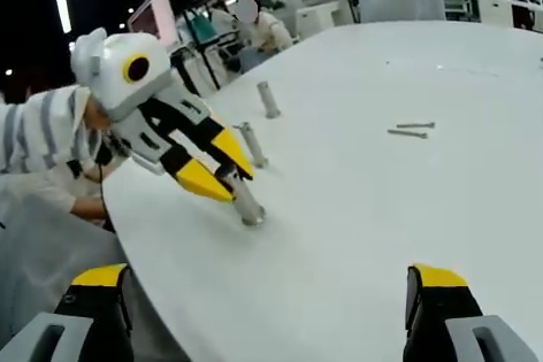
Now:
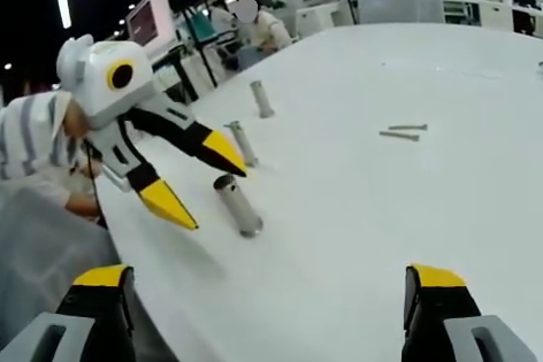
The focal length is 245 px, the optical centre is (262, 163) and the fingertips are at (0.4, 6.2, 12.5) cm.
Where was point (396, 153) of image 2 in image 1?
[401, 152]
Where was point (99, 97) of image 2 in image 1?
[116, 90]
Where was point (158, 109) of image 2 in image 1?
[173, 101]
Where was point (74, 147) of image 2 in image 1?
[95, 139]
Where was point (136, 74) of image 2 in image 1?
[152, 66]
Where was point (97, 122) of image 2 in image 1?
[116, 115]
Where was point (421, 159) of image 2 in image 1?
[426, 157]
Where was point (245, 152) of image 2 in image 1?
[254, 153]
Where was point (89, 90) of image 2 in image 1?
[105, 83]
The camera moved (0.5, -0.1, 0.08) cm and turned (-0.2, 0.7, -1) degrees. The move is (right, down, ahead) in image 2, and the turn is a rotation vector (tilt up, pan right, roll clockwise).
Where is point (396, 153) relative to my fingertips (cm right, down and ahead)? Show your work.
In image 1: (401, 152)
Lens distortion: too large to triangulate
Estimated depth ≈ 24.2 cm
Right of the camera ≈ 14.9 cm
Down from the camera ≈ -1.0 cm
Offset = (right, down, depth) - fingertips = (14.9, -1.0, 24.2) - (0.4, 6.2, 12.5) = (14.5, -7.2, 11.7) cm
Between the fingers? no
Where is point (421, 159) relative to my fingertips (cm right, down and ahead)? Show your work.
In image 1: (426, 157)
Lens distortion: too large to triangulate
Estimated depth ≈ 22.1 cm
Right of the camera ≈ 17.0 cm
Down from the camera ≈ -0.4 cm
Offset = (right, down, depth) - fingertips = (17.0, -0.4, 22.1) - (0.4, 6.2, 12.5) = (16.6, -6.6, 9.6) cm
Between the fingers? no
